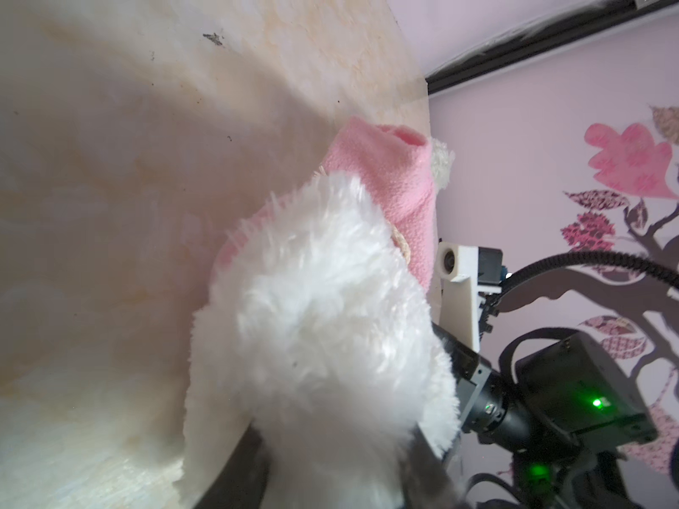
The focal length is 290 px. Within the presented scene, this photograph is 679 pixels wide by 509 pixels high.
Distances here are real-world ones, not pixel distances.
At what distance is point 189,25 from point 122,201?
10.9 centimetres

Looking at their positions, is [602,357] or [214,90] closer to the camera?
[214,90]

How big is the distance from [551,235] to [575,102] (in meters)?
0.261

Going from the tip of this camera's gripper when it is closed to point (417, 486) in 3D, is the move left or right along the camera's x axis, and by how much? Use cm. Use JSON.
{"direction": "right", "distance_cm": 2.0}

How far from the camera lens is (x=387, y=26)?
464 mm

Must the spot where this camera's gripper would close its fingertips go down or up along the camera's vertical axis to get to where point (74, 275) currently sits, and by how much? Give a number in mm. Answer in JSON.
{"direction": "up", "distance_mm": 39}

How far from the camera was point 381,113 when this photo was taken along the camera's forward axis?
0.412 metres

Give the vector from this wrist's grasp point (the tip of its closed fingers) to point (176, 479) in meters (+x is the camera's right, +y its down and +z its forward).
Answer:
(-0.077, 0.057, 0.046)

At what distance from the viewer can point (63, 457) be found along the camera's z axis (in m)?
0.108

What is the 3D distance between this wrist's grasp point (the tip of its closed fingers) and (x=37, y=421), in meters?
0.107

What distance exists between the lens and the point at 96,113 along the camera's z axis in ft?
0.394

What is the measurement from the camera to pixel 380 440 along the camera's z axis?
7.0cm

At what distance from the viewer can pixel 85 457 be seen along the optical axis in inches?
4.48

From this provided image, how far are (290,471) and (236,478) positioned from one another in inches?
0.53

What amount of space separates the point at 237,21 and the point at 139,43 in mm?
82

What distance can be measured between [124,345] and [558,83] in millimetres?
833

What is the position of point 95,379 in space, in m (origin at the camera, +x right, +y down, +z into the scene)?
(-0.102, 0.049, 0.117)

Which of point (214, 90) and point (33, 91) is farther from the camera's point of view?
point (214, 90)

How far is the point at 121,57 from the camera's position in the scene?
129mm

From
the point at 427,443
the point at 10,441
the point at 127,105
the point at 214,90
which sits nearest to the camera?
the point at 427,443

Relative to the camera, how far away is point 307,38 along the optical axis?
26.2 cm

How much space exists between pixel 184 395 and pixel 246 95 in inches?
7.09

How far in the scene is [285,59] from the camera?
0.233 m

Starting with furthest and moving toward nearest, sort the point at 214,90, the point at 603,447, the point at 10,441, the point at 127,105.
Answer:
the point at 603,447 > the point at 214,90 > the point at 127,105 > the point at 10,441

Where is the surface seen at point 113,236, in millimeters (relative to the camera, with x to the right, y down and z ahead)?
(-102, -8, 124)

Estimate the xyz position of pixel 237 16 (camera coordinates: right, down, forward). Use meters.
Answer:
(-0.072, -0.157, 0.191)

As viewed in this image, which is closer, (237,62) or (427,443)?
(427,443)
